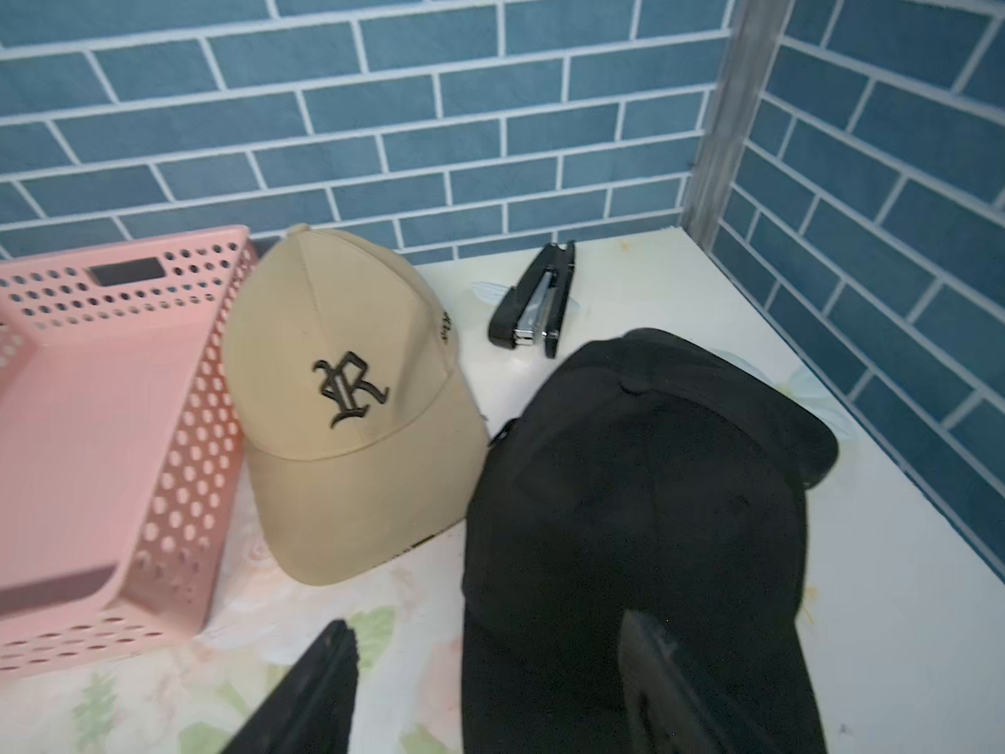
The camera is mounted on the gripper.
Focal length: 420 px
Farther one, the beige cap at (345, 391) or the black cap at (640, 488)? Answer in a sentence.
Answer:
The beige cap, it's more distant.
Measure how far the beige cap at (345, 391) and the black cap at (640, 488) are from each other. Round it. Answer in a sentence.
Answer:
That's roughly 19 cm.
need width of the beige cap at (345, 391)
Round it. Tell me briefly.
Answer:
Somewhere near 17 cm.
